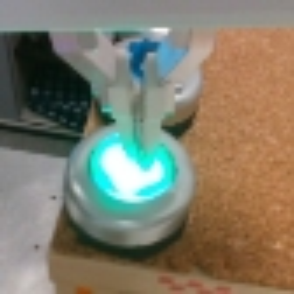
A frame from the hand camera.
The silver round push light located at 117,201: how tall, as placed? About 1.6 inches
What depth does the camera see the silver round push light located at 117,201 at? About 6.9 inches
